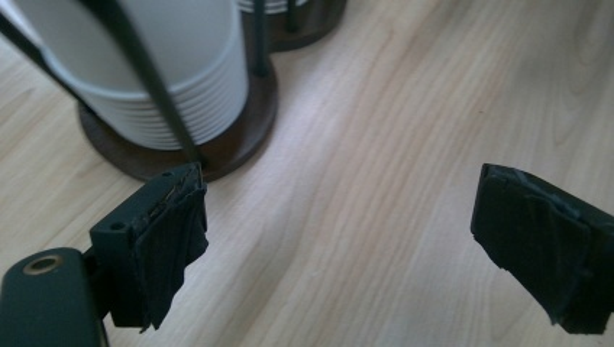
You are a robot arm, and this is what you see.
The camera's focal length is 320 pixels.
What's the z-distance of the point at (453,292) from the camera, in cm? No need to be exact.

Roughly 16 cm.

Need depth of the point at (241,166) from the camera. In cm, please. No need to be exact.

Roughly 17 cm.

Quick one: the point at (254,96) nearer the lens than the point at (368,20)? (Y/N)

Y.

